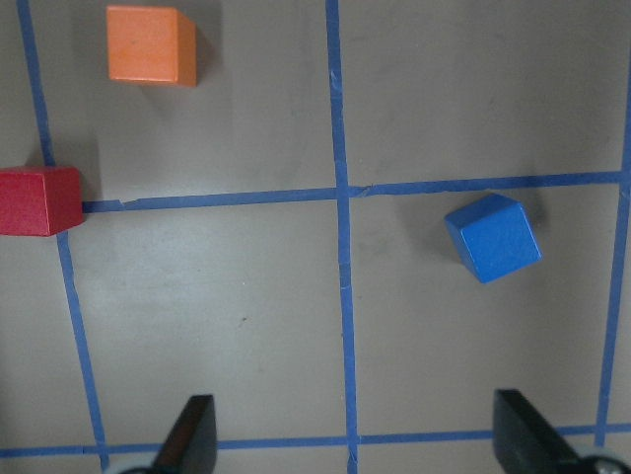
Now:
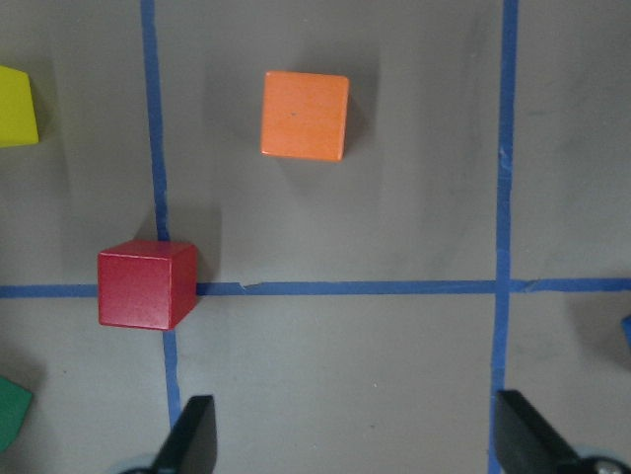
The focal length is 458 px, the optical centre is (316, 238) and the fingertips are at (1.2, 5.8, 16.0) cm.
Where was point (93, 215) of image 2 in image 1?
out of view
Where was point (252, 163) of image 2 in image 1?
[119, 93]
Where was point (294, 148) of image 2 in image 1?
[137, 72]
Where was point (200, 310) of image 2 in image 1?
[89, 226]
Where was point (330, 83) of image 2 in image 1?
[161, 14]
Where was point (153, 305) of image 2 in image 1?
[34, 215]
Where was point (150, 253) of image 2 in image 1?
[28, 171]
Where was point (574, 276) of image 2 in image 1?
[401, 181]
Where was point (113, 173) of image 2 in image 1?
[1, 108]
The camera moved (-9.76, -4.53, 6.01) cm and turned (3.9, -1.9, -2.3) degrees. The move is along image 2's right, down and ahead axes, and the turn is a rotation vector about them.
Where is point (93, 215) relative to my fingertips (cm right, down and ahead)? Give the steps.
Same point in image 1: out of view, so can't triangulate
Depth ≈ 33.5 cm
Right of the camera = (x - centre x) · depth / focal length = (93 - 316) · 33.5 / 458 = -16.3 cm
Down from the camera = (y - centre y) · depth / focal length = (215 - 238) · 33.5 / 458 = -1.7 cm
From the fingertips = (right, down, depth) - fingertips = (-16.3, -1.7, 33.5) - (1.2, 5.8, 16.0) = (-17.5, -7.5, 17.5) cm
Between the fingers? no
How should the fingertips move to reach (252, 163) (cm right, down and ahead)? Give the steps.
Same point in image 1: (119, 93)
Lens distortion: small
Corrected for the turn = (119, 93) rotated by (-3.9, 1.9, 2.3) degrees = (145, 121)
Disparity in x = 145 - 252 = -107 px
Pixels from centre = 145 - 316 = -171 px
Depth = (focal length · move right - pixels from centre · move ahead) / disparity = (458 · (-9.76) - (-171) · 6.01) / (-107) = (-4470.08 - (-1027.71)) / (-107) = -3442.37 / (-107) = 32.2 cm
Right of the camera = (x - centre x) · depth / focal length = (252 - 316) · 32.2 / 458 = -4.5 cm
Down from the camera = (y - centre y) · depth / focal length = (163 - 238) · 32.2 / 458 = -5.3 cm
From the fingertips = (right, down, depth) - fingertips = (-4.5, -5.3, 32.2) - (1.2, 5.8, 16.0) = (-5.7, -11.1, 16.2) cm
Between the fingers? no
